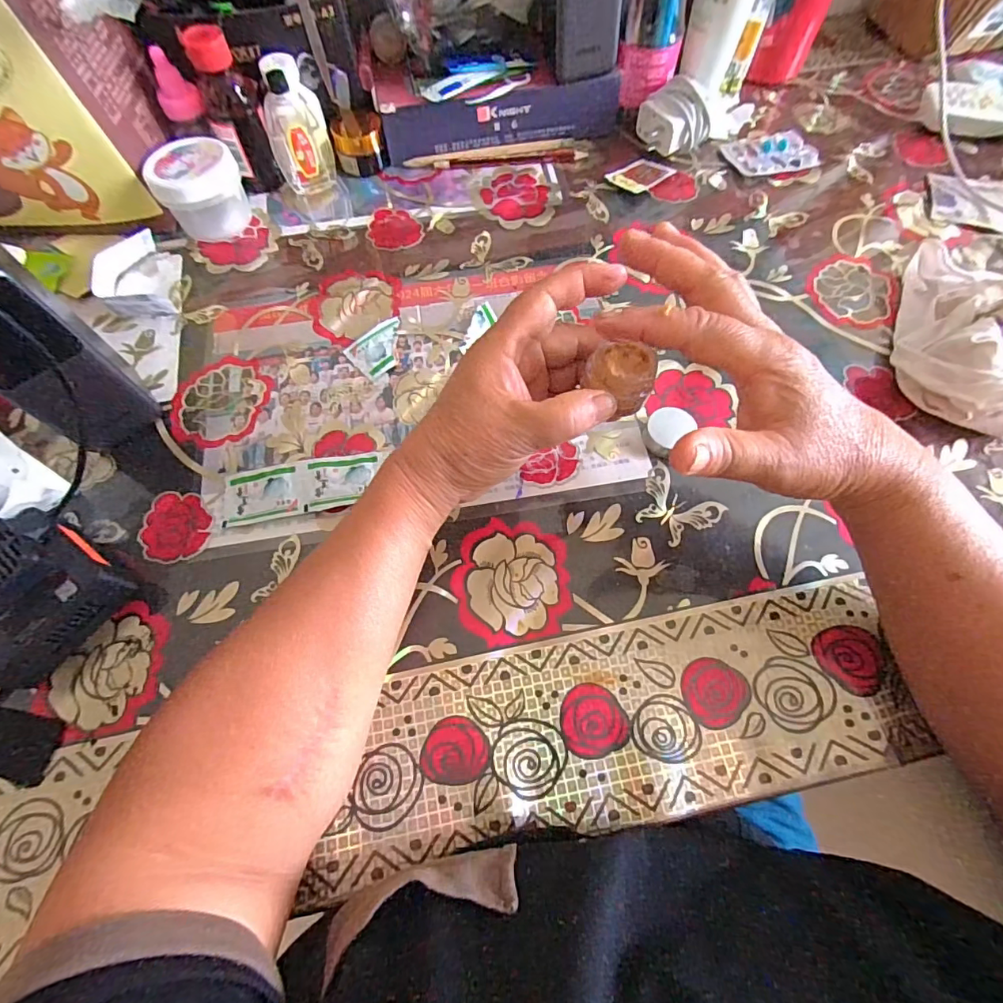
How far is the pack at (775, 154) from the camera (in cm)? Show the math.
Opposite edges: (726, 162), (816, 149)
Real size ~ 8.5 cm
Size in the image = sqrt((816 - 726)**2 + (162 - 149)**2) = 91 px
Focal length ~ 490 px
Depth = focal length * real size / size in the image = 490 * 8.5 / 91 = 45.8 cm
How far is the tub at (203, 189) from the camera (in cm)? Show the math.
Opposite edges: (175, 140), (226, 241)
Real size ~ 9.4 cm
Size in the image = sqrt((226 - 175)**2 + (241 - 140)**2) = 113 px
Depth = focal length * real size / size in the image = 490 * 9.4 / 113 = 40.8 cm
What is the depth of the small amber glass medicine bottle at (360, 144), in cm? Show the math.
Opposite edges: (357, 112), (357, 177)
Real size ~ 6.0 cm
Size in the image = 177 - 112 = 65 px
Depth = focal length * real size / size in the image = 490 * 6.0 / 65 = 45.2 cm
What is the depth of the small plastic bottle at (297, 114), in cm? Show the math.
Opposite edges: (274, 52), (315, 194)
Real size ~ 12.4 cm
Size in the image = sqrt((315 - 274)**2 + (194 - 52)**2) = 148 px
Depth = focal length * real size / size in the image = 490 * 12.4 / 148 = 41.1 cm
